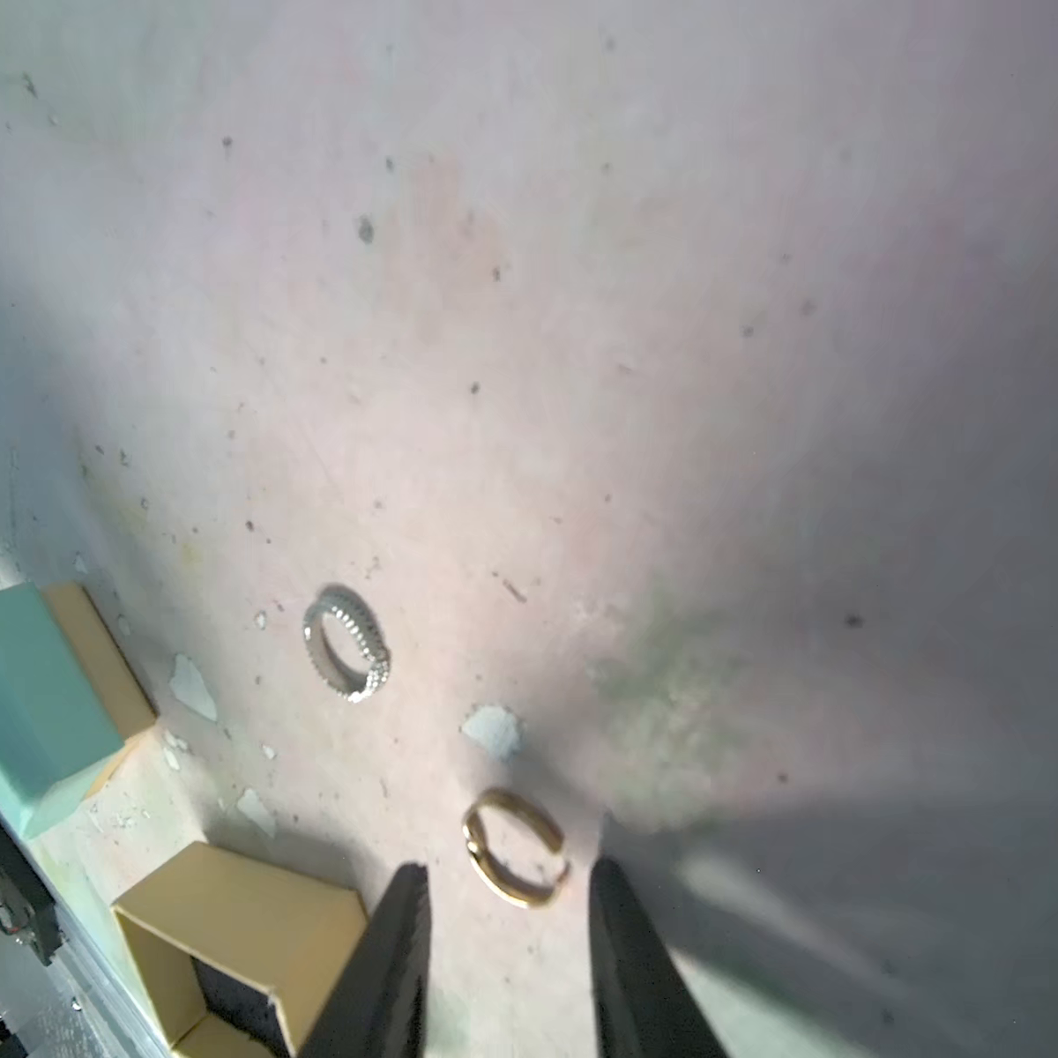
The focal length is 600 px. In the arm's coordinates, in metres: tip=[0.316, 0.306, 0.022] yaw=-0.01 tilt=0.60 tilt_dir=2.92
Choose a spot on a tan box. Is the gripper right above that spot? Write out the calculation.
Tan box: pixel (223, 909)
Spot straight below the gripper: (531, 840)
Error right in the image ~ -0.079 m
Error up in the image ~ -0.052 m
Image right, in the arm's axes = (cos(yaw), sin(yaw)) = (cos(-0.01), sin(-0.01)) = (1.000, -0.010)
Image up, in the arm's axes = (-sin(yaw), cos(yaw)) = (0.010, 1.000)
Move = error right * image right + error up * image up = -0.079 * (1.000, -0.010) + (-0.052) * (0.010, 1.000) = (-0.080, -0.051) m
New position = tip + move = (0.316, 0.306) + (-0.080, -0.051) = (0.236, 0.255) m
Length of the move = sqrt((-0.080)**2 + (-0.051)**2) = 0.095 m
Lined up (within 0.02 m)? 0.095 >= 0.02, so no
